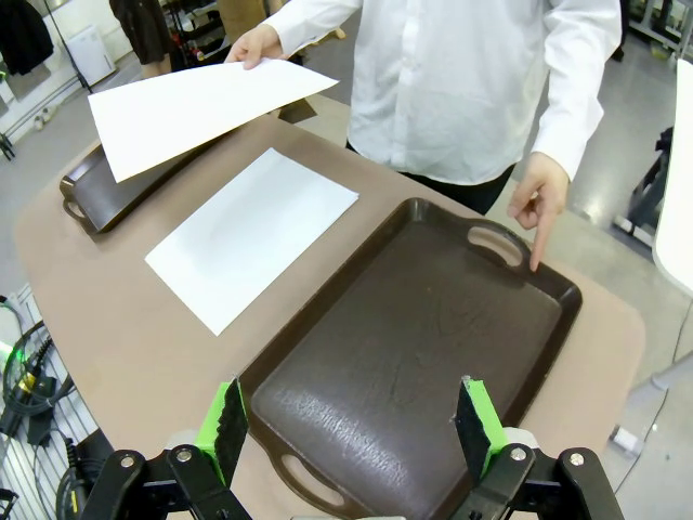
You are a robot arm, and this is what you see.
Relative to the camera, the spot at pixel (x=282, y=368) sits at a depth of 46.0 cm.
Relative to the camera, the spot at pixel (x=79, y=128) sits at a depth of 258.6 cm.
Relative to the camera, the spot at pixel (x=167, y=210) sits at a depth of 64.0 cm.
